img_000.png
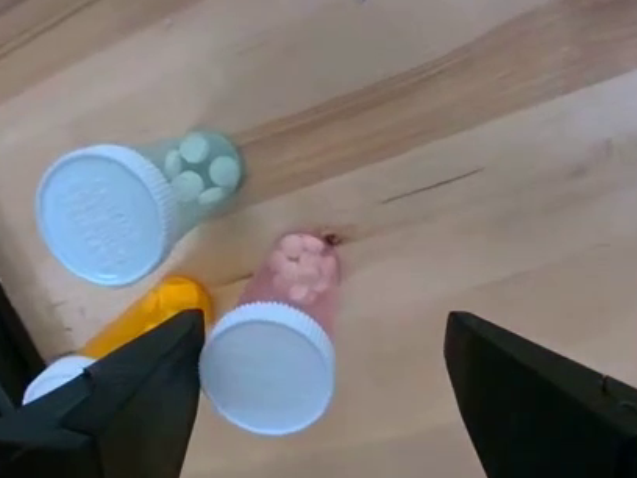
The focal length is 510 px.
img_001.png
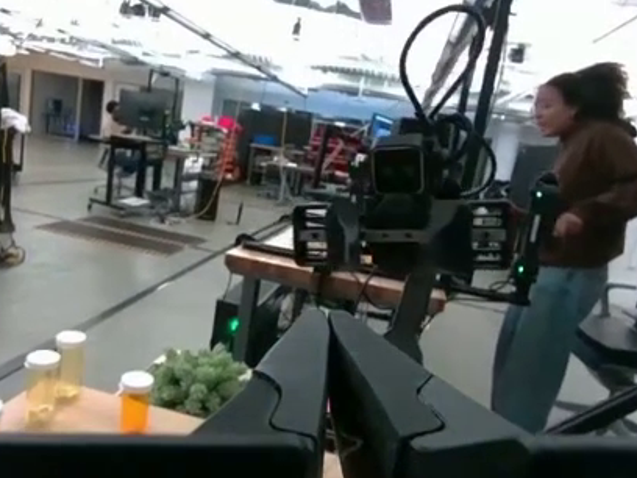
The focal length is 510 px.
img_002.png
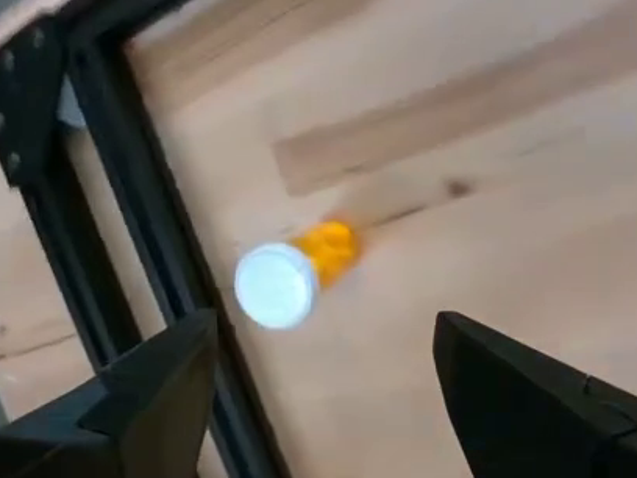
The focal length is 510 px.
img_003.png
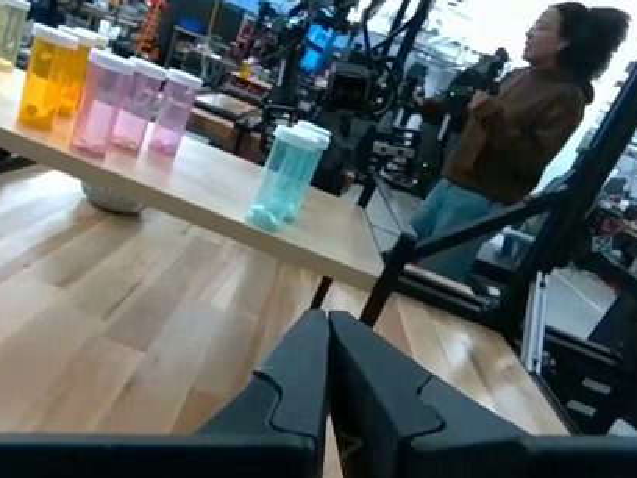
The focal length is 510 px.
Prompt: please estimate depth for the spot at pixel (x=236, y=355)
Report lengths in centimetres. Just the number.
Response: 44.1

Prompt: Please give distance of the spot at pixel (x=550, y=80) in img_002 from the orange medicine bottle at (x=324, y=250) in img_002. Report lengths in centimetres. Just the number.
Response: 9.3

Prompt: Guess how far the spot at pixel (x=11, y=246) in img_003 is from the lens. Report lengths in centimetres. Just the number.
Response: 45.4

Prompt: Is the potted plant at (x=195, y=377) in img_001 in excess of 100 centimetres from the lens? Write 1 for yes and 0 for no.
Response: 0

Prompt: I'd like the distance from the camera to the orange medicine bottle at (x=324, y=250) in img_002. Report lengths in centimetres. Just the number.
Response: 18.3

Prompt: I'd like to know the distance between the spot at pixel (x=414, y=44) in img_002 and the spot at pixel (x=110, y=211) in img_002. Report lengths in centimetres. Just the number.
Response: 15.8

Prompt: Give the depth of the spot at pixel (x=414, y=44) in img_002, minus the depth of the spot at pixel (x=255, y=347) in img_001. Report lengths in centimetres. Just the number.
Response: -193.4

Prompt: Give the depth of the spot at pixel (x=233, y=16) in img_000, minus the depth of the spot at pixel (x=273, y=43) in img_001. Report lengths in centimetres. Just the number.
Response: -502.1

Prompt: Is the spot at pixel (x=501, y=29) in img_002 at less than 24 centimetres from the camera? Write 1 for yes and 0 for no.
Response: 1

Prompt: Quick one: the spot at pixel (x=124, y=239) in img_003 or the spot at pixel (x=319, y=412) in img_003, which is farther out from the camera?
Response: spot at pixel (x=124, y=239) in img_003

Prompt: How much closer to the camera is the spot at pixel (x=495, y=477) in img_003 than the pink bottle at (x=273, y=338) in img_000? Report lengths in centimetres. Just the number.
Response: 5.1

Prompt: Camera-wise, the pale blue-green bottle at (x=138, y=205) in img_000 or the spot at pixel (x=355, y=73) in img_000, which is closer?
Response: pale blue-green bottle at (x=138, y=205) in img_000

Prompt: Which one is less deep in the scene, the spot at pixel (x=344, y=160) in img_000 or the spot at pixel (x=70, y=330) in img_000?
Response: spot at pixel (x=344, y=160) in img_000

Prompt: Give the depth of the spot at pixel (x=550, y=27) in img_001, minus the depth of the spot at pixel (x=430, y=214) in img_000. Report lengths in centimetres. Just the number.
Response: 451.1

